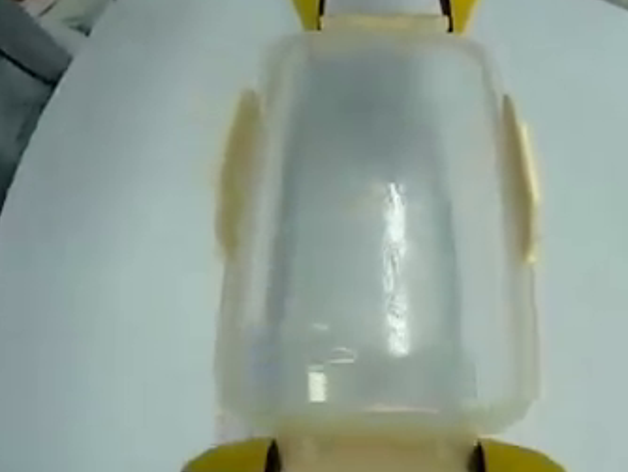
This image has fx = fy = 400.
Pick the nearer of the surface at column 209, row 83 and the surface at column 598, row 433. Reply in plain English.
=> The surface at column 598, row 433 sits closer.
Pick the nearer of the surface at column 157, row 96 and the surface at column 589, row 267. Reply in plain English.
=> The surface at column 589, row 267, it seems.
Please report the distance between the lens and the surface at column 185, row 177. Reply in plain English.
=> Its depth is about 275 millimetres.
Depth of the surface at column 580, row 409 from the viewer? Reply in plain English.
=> It's 196 millimetres away.
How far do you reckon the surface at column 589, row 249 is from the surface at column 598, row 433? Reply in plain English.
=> I get 138 millimetres.
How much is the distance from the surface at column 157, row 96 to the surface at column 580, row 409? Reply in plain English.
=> 406 millimetres or so.
